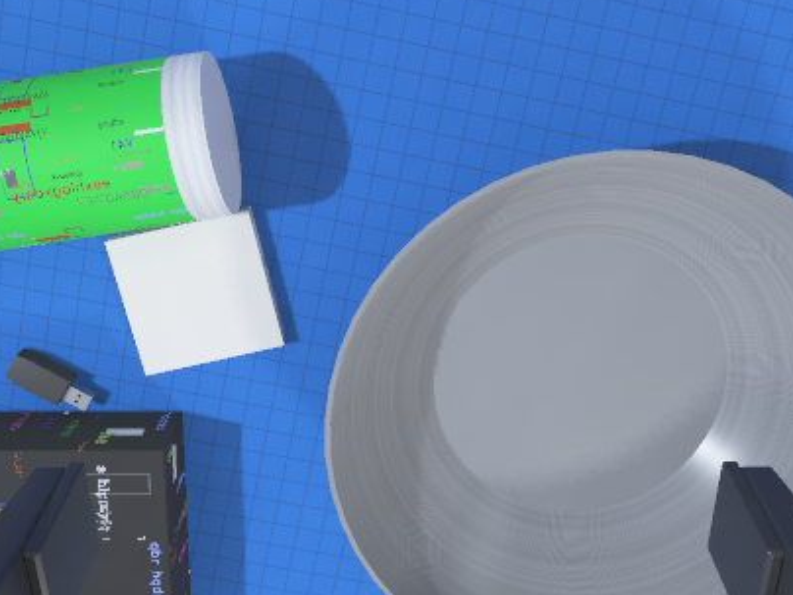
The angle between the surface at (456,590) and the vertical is 35 deg.
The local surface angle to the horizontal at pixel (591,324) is 0 deg.
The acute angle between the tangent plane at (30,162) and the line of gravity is 83 deg.
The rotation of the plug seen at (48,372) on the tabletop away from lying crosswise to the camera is 32 deg.
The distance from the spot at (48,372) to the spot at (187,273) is 3.2 inches.
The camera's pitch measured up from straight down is 18 deg.
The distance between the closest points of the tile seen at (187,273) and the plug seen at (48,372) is 1.1 inches.
